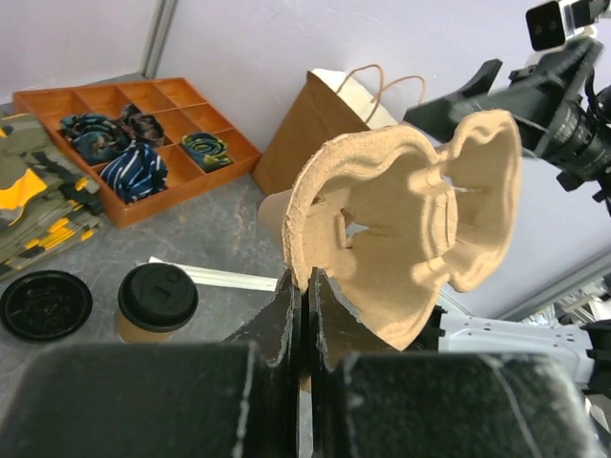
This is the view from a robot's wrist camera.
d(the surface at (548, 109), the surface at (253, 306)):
473mm
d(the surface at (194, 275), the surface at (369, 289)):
441mm
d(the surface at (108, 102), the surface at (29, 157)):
239mm
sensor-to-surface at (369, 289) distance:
197mm
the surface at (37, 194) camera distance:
484mm
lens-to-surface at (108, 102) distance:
705mm
